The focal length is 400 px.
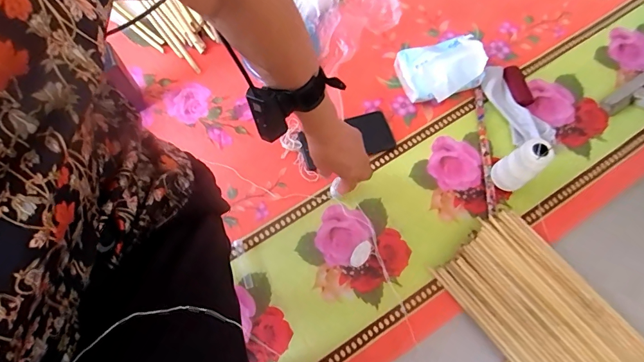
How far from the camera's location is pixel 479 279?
61.3cm

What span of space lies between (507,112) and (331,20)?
362 mm

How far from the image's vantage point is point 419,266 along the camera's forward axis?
642 millimetres

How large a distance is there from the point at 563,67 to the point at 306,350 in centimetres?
71.8

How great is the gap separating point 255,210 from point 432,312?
32.7 centimetres

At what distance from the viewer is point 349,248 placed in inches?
25.50

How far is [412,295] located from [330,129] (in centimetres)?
29.5

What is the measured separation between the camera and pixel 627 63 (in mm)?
829

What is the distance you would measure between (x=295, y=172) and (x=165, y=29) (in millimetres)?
398

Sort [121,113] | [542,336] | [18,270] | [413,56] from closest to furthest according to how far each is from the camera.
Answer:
[18,270]
[121,113]
[542,336]
[413,56]

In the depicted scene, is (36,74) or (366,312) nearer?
(36,74)

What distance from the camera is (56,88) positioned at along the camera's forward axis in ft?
0.555

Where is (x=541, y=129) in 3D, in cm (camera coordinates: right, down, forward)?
(38.6, -9.0, 72.0)

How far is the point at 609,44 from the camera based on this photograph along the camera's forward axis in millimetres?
831

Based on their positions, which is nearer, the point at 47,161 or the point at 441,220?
the point at 47,161

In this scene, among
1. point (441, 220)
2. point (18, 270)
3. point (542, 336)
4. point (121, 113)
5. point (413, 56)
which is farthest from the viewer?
point (413, 56)

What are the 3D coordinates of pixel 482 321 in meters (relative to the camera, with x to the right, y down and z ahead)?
(0.240, 0.212, 0.600)

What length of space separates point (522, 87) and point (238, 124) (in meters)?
0.534

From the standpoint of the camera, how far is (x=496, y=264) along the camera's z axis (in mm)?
622

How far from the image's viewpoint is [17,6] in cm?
14.8

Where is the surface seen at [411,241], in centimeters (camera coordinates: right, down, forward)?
(14.7, 9.9, 65.7)

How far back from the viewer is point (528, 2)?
865mm

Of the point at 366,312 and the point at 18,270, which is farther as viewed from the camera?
the point at 366,312
